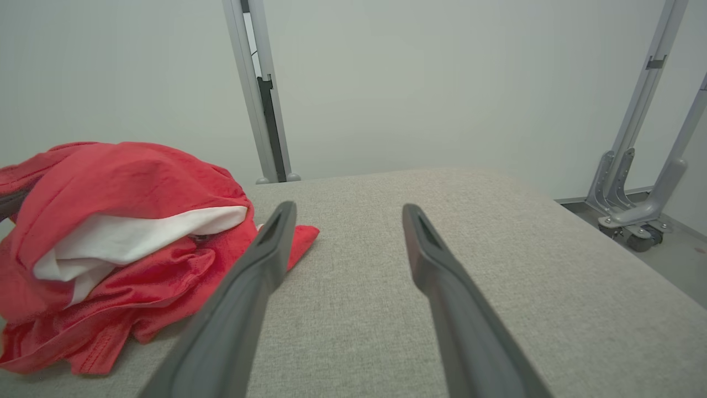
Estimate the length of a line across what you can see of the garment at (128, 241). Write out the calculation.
True size ≈ 13.9 cm
Edge pixels: (128, 142), (128, 335)
Apparent size = 335 - 142 = 193 px
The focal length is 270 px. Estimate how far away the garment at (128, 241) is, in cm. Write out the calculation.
Distance from the camera = focal length · true size / apparent size = 270 · 13.9 / 193 = 19.4 cm
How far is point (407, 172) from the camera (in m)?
0.43
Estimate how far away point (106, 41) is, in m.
0.55
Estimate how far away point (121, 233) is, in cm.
17.4
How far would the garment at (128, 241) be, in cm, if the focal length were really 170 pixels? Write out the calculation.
Distance from the camera = focal length · true size / apparent size = 170 · 13.9 / 193 = 12.2 cm
